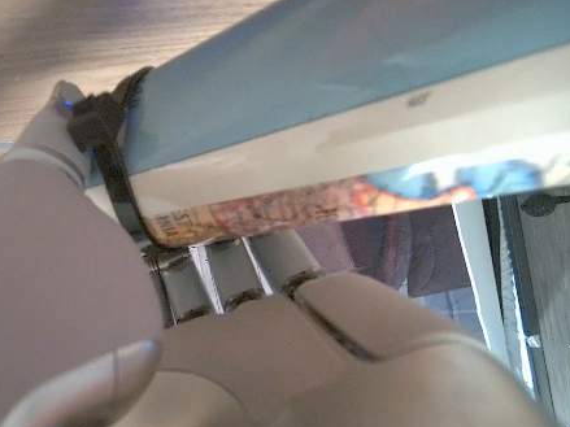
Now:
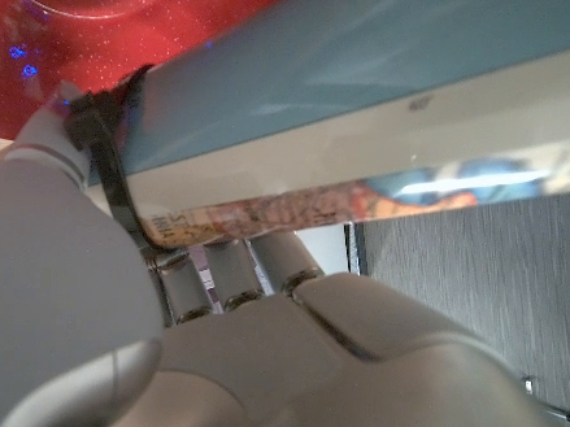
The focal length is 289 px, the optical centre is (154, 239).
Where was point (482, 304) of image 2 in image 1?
out of view
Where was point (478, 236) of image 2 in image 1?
out of view
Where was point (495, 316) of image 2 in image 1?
out of view
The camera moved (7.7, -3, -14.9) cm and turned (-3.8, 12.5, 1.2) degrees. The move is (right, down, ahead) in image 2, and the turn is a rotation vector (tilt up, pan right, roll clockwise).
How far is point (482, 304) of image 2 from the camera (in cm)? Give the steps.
In image 1: out of view, so can't triangulate
Depth by eye ≈ 131.9 cm
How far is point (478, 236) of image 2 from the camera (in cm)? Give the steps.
In image 1: out of view, so can't triangulate
Depth by eye ≈ 131.1 cm
